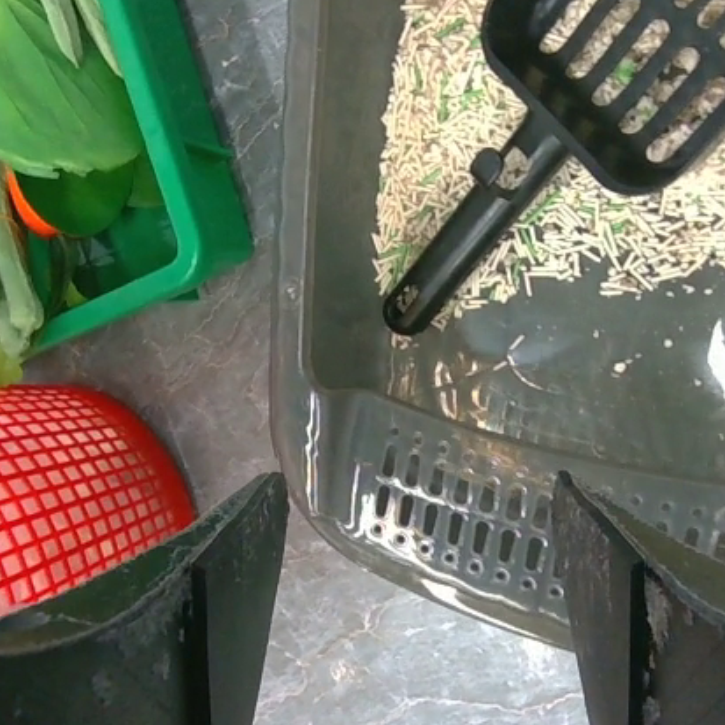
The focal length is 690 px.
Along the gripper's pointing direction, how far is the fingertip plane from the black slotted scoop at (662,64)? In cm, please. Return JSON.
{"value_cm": 17.6}
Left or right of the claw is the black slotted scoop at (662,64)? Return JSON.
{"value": "right"}
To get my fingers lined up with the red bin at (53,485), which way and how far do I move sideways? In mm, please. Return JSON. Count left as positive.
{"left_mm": 167}
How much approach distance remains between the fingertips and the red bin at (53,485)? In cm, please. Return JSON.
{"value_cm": 9.1}
